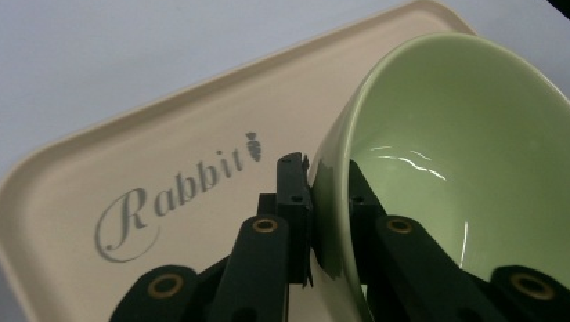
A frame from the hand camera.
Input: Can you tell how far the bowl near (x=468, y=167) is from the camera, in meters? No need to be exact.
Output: 0.13 meters
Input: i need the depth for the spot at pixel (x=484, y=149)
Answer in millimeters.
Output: 117 millimeters
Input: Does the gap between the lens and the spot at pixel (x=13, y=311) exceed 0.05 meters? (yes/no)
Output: yes
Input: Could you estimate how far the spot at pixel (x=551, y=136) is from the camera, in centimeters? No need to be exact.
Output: 10 centimeters
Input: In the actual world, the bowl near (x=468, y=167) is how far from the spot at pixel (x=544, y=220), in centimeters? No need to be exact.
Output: 3 centimeters
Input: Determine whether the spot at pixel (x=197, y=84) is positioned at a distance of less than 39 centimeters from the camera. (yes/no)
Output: yes
